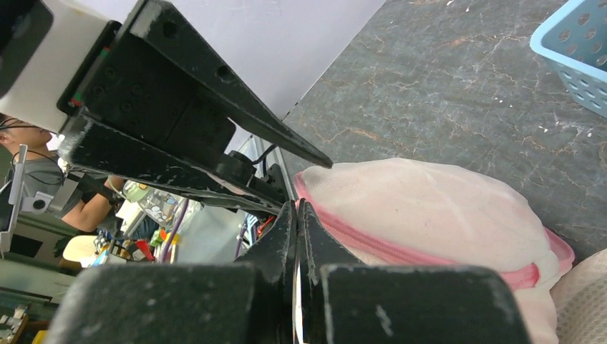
How far is the spot at (444, 231) from where the picture was taken? (Unit: mm) Leave out the unit.

170

quick q: the spot at (431, 122) under 200 millimeters from the cam? Answer yes or no.

no

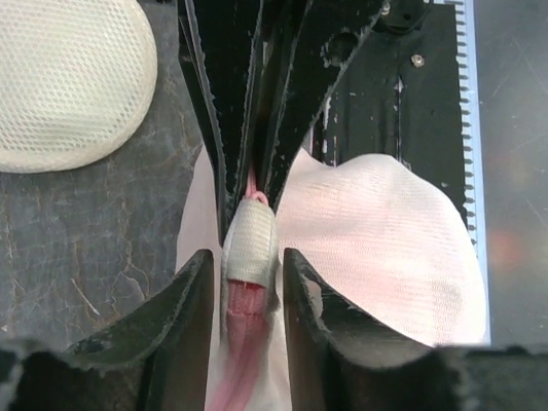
How far is the spot at (28, 290) from where the picture was taken? (Unit: mm) Leave out the unit.

313

quick q: the spot at (65, 221) under 600 millimeters from the cam? Answer yes or no.

yes

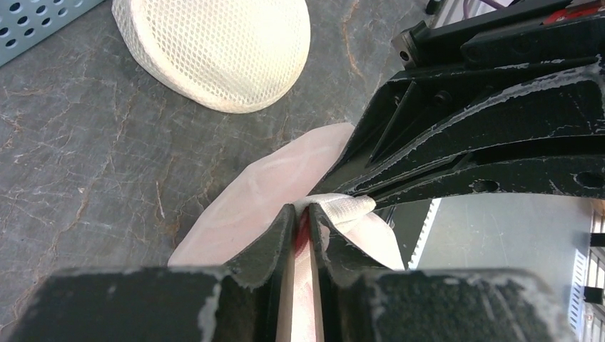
How far is the spot at (362, 20) from where the picture was taken? (Unit: mm) Leave out the unit.

429

quick q: the spot at (471, 250) under 190 millimeters from the cam? Answer yes or no.

no

